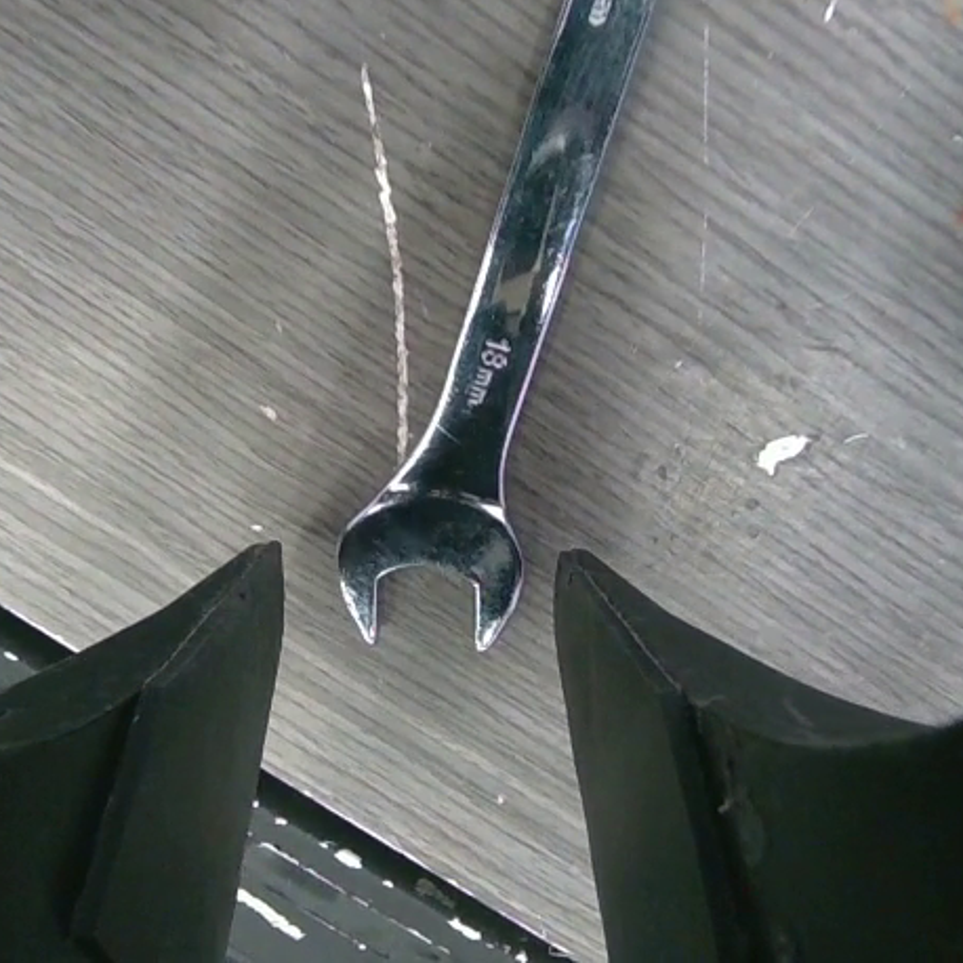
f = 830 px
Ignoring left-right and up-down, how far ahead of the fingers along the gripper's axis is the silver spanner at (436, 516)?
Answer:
0.7 centimetres
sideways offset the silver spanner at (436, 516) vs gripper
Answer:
0.4 centimetres to the right
